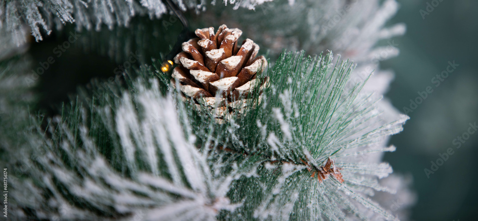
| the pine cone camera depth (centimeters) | 15.0 |
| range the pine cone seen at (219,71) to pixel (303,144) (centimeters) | 5.8 |
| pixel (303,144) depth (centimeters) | 14.4 |
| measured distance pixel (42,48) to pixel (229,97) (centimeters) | 16.2 |
